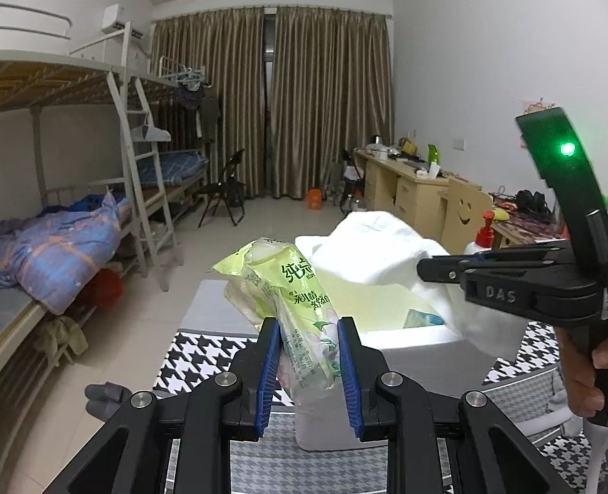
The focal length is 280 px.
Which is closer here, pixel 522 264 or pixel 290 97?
pixel 522 264

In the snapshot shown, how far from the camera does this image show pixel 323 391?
109 mm

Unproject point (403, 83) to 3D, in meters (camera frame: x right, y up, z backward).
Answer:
(1.262, 2.090, -3.011)

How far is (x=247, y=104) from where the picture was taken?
10.951ft

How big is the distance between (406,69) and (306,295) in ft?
12.33

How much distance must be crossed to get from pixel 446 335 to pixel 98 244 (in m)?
1.38

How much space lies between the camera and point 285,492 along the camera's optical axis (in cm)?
18.9

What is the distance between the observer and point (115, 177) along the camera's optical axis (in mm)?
2688

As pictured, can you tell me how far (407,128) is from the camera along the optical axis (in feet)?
10.04

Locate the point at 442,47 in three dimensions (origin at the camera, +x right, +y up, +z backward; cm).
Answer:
(132.3, 192.8, -197.5)

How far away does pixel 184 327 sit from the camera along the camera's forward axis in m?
0.40

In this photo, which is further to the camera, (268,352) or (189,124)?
(189,124)

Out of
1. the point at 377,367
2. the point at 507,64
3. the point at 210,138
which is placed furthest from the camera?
the point at 210,138

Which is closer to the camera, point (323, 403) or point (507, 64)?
point (323, 403)

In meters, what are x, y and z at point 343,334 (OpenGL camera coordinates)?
(0.016, -0.035, -0.108)

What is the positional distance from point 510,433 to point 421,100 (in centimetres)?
330.2

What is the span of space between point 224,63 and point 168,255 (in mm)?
2629

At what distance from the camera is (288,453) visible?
231mm

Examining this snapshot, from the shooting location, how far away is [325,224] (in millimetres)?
2970

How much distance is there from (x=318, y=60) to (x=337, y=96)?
56.5cm

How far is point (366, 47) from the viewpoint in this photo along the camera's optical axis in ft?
10.04

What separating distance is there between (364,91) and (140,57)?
10.243 feet

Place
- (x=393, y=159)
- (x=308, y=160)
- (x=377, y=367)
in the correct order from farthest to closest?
(x=308, y=160)
(x=393, y=159)
(x=377, y=367)
